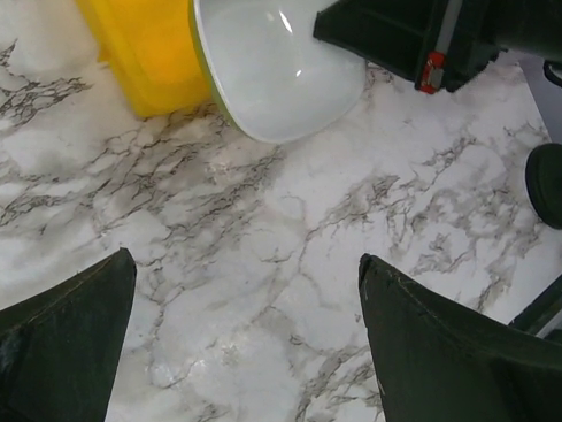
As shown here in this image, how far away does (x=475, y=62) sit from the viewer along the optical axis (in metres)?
0.21

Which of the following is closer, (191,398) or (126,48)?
(126,48)

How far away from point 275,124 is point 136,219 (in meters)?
0.14

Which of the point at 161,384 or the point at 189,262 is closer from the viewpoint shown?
the point at 161,384

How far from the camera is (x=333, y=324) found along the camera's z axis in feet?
1.33

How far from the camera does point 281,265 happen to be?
38.9cm

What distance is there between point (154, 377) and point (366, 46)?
0.864ft

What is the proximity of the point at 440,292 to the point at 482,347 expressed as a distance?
42.8cm

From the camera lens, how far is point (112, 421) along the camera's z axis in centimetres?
30.3

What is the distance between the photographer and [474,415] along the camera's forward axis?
7.1 cm

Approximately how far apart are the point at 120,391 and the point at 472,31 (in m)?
0.30

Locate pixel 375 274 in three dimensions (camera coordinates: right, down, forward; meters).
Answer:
(0.028, 0.019, 0.133)

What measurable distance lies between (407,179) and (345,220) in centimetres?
9.7

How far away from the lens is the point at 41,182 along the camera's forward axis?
0.30 meters

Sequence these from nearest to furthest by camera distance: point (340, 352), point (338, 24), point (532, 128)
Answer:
point (338, 24)
point (340, 352)
point (532, 128)

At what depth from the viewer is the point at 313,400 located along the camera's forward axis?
38.2 centimetres

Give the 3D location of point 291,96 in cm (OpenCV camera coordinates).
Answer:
(0.6, -7.1, 27.7)

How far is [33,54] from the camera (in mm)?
316

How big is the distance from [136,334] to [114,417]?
5.7 cm

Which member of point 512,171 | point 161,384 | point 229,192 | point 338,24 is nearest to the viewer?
point 338,24

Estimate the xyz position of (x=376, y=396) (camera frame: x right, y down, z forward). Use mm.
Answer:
(87, 170, 415)

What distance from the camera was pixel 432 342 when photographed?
0.289 ft

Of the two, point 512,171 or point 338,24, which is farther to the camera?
point 512,171
